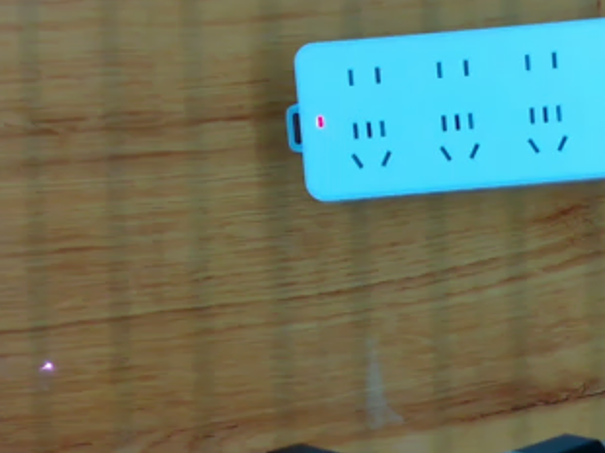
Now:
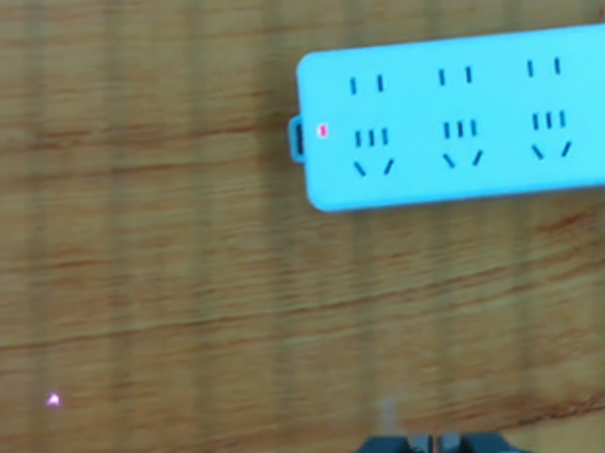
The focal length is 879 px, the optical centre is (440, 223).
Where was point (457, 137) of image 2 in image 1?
[454, 130]
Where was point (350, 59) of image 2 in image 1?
[347, 50]
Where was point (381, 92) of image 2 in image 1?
[379, 84]
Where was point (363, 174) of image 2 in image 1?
[361, 166]
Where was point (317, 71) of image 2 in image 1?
[314, 62]
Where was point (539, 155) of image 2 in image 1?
[536, 148]
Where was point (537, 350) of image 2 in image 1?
[530, 339]
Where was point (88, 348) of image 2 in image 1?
[87, 333]
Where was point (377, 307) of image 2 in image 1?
[373, 295]
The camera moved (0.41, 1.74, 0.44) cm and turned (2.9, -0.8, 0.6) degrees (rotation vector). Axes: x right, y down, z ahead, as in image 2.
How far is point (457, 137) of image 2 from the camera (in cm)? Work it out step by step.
Match in image 1: (454, 130)
Lens distortion: small
With the camera's turn undone = (454, 130) rotated by (-2.9, 0.8, -0.6) degrees = (465, 175)
Shift in y = 175 - 137 = 38 px
Pixels from centre = 175 - 223 = -48 px
Depth = (focal length × move down - pixels from centre × move ahead) / shift = (879 × 1.74 - (-48) × 0.44) / 38 = (1529.46 - (-21.12)) / 38 = 1550.58 / 38 = 40.8 cm
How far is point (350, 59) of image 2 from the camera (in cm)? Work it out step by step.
Match in image 1: (347, 50)
Lens distortion: small
With the camera's turn undone = (347, 50) rotated by (-2.9, 0.8, -0.6) degrees = (359, 97)
Shift in y = 97 - 59 = 38 px
Pixels from centre = 97 - 223 = -126 px
Depth = (focal length × move down - pixels from centre × move ahead) / shift = (879 × 1.74 - (-126) × 0.44) / 38 = (1529.46 - (-55.44)) / 38 = 1584.9 / 38 = 41.7 cm
